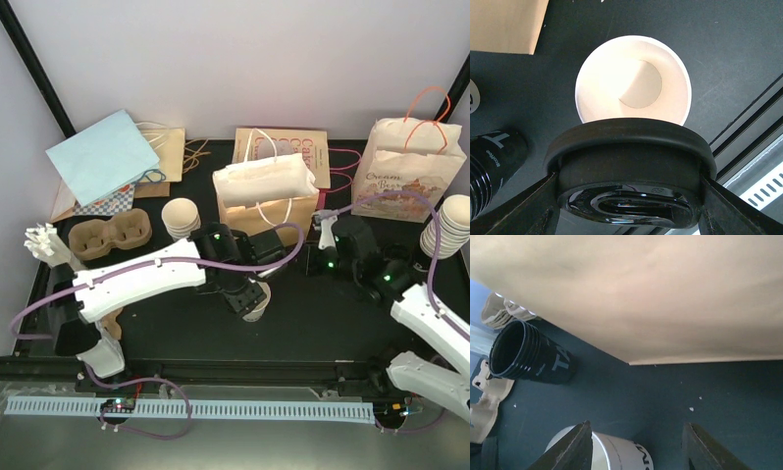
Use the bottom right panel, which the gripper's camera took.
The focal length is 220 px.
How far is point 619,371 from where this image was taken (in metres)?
0.35

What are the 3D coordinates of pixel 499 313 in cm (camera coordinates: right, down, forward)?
(-27.4, -8.5, 48.1)

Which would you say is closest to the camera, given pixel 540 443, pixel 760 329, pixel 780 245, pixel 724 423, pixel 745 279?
pixel 780 245

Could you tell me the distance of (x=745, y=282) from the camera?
12.5 centimetres

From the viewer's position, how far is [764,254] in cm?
10.5

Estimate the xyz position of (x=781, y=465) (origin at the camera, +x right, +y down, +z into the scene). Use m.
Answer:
(0.150, 0.109, 0.207)

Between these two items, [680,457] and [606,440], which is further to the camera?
[680,457]

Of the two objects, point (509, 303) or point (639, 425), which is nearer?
point (639, 425)

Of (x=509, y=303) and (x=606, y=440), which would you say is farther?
(x=509, y=303)

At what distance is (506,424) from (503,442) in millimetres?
34

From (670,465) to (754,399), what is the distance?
12.3 cm

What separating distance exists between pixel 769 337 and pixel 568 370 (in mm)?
296

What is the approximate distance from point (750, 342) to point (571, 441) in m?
0.19

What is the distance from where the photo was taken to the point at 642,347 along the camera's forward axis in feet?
0.85

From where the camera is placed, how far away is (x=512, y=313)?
0.46m

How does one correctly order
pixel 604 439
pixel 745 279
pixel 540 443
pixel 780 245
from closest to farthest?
pixel 780 245 → pixel 745 279 → pixel 604 439 → pixel 540 443

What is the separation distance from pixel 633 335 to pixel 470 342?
0.45m

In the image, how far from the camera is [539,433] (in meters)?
0.39

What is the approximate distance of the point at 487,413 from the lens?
0.46 metres

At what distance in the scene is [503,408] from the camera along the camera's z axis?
0.48 metres

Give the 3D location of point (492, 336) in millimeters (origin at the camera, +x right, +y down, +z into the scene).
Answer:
(-321, -38, 534)

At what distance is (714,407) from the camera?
0.841 ft

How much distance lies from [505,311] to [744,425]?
1.613 feet
